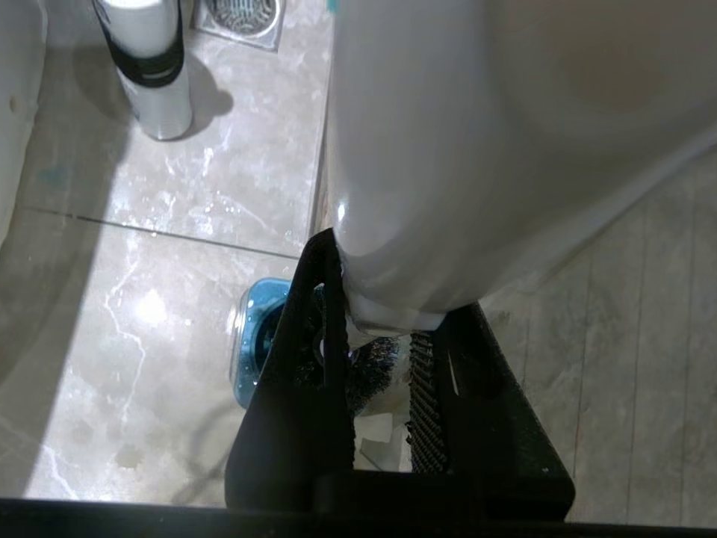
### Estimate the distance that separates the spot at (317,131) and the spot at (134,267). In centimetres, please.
Around 25.4 centimetres, point to point.

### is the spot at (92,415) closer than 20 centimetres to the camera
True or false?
False

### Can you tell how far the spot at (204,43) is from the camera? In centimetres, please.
54.5 centimetres from the camera.

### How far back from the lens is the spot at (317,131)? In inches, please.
Roughly 22.0 inches from the viewpoint.

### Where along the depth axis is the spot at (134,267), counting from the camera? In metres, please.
It's about 0.496 metres away.

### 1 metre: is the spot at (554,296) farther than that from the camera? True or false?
False

